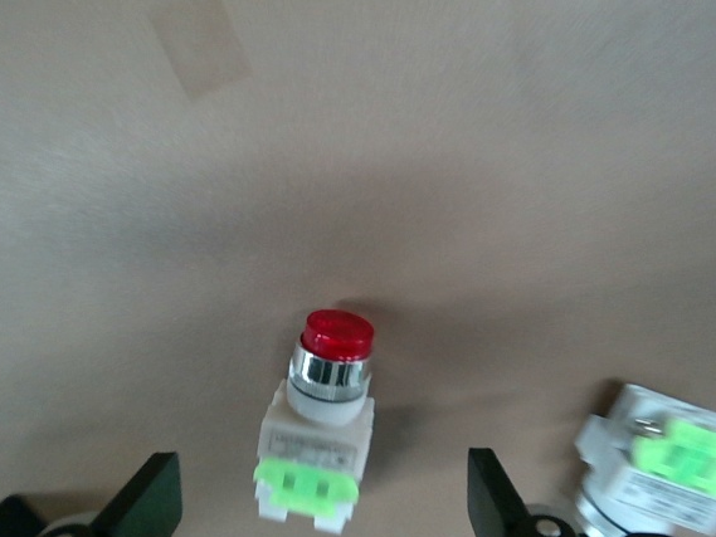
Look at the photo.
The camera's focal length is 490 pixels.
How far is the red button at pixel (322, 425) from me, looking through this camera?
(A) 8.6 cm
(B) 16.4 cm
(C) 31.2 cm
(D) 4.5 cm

(B) 16.4 cm

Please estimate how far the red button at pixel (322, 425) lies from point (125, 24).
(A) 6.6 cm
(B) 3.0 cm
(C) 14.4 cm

(C) 14.4 cm

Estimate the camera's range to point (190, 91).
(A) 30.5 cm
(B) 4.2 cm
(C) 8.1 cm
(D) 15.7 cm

(D) 15.7 cm

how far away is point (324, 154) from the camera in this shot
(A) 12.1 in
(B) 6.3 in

(B) 6.3 in

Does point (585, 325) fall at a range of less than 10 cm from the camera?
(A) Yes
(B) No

(B) No

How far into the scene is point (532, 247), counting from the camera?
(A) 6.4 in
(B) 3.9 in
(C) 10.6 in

(A) 6.4 in

